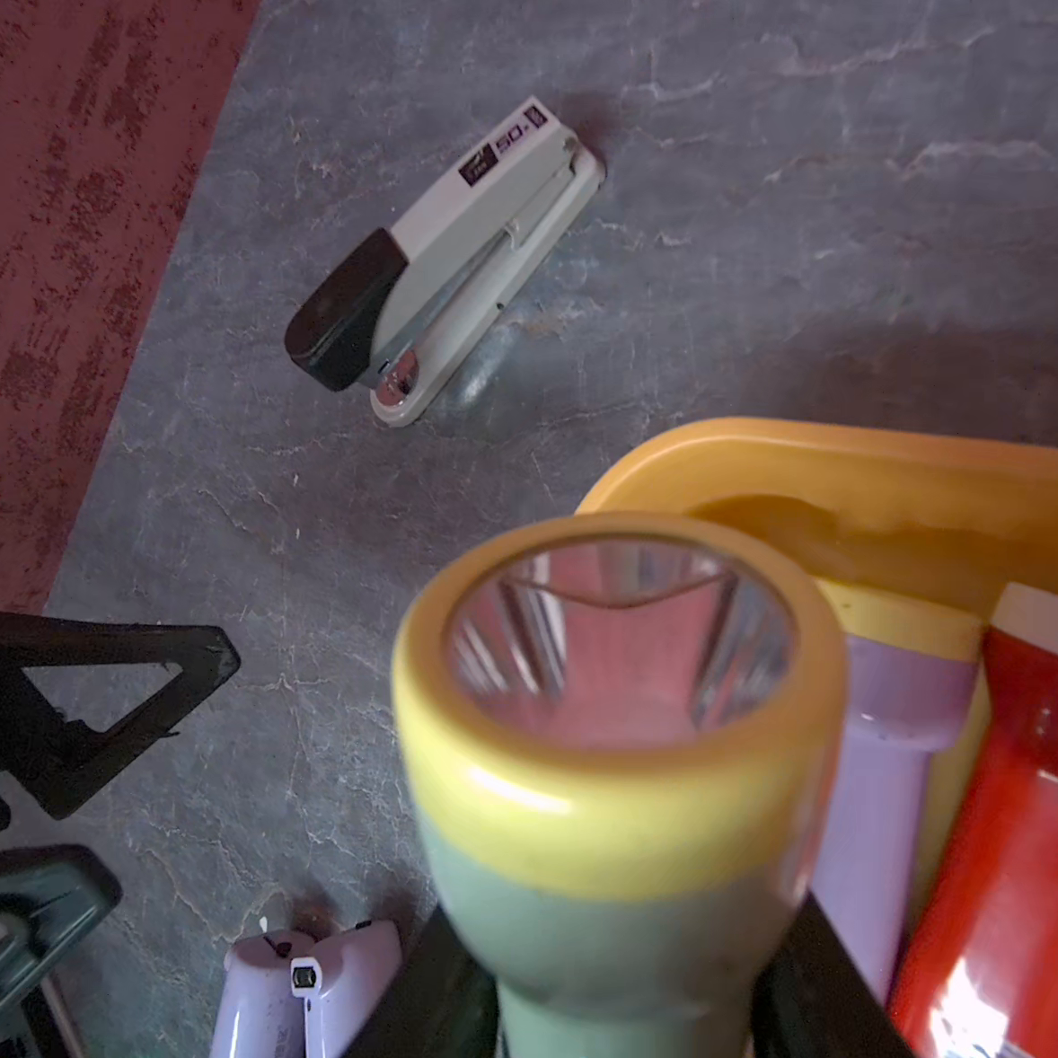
The distance between the lens and the stapler is 0.259 meters.
The overall length of the stapler works out to 0.140 meters.
